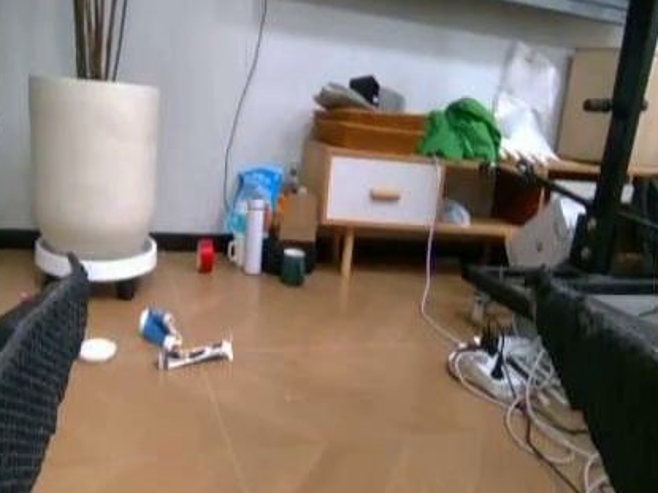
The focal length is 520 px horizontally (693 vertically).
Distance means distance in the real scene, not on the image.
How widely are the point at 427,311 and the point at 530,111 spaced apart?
3.552 feet

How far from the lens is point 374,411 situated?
3.848ft

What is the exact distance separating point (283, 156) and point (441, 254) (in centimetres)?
85.0

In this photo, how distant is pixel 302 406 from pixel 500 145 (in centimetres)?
141.7

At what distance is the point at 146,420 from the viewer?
3.267 feet

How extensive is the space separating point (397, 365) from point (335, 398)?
263 mm

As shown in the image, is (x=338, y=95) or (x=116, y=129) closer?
(x=116, y=129)

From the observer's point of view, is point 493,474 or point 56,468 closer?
point 56,468

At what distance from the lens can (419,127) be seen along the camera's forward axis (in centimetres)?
206.4

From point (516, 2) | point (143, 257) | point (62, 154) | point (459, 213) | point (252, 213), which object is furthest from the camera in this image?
point (516, 2)

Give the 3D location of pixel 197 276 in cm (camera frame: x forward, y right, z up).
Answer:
(181.0, -47.8, -8.1)

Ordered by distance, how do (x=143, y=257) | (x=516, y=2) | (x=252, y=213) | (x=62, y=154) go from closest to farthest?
(x=62, y=154) → (x=143, y=257) → (x=252, y=213) → (x=516, y=2)

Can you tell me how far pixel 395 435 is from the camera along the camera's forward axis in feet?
3.633

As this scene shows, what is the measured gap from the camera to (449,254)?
2.512 m

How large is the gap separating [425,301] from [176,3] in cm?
124.3

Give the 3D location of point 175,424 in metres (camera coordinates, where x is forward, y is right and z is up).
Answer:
(0.999, -0.313, -0.271)

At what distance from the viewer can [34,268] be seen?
5.396 ft

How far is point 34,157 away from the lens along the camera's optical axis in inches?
56.15

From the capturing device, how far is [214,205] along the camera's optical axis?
2080mm

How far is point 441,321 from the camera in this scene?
1.748m

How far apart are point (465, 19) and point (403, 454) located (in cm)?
175.6

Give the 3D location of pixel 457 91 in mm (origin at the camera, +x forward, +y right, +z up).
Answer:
(2428, 563, 519)

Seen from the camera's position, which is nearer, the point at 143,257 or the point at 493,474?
the point at 493,474
